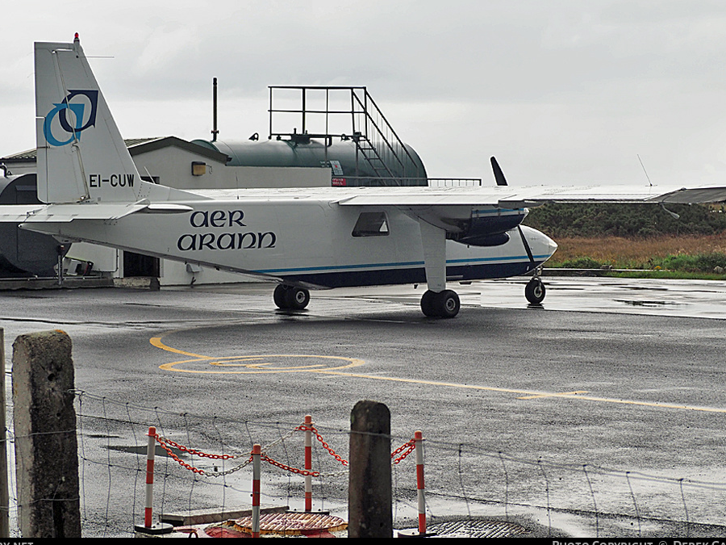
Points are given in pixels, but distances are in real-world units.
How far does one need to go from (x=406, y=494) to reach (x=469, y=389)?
36.2ft

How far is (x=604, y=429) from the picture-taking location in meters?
21.7

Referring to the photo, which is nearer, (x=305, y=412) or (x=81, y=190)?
(x=305, y=412)

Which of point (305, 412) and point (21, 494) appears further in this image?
point (305, 412)

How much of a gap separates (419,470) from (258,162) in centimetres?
6562

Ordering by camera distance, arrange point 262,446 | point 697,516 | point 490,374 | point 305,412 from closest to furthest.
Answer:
point 697,516, point 262,446, point 305,412, point 490,374

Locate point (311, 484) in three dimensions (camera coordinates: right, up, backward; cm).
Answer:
(-40, -166, -1652)

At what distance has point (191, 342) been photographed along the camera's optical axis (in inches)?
1501

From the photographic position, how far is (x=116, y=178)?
4435 cm

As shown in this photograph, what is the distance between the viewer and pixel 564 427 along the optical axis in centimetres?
2199

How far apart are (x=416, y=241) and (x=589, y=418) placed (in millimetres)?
27310

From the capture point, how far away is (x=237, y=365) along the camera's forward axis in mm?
32149

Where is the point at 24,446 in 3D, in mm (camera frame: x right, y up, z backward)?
(-1960, -1009, -12244)

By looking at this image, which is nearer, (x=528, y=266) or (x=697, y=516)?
(x=697, y=516)

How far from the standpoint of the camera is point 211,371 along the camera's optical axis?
3089 cm

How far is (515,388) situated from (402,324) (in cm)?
1799

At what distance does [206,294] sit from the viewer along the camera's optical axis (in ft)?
214

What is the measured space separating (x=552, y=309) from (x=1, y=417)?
1624 inches

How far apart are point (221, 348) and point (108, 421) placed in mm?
14439

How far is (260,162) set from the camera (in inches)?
3101

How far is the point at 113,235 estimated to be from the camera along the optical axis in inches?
1661

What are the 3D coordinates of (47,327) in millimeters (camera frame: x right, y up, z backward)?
(-6394, -1114, -42925)

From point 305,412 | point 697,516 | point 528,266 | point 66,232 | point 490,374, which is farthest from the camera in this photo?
point 528,266
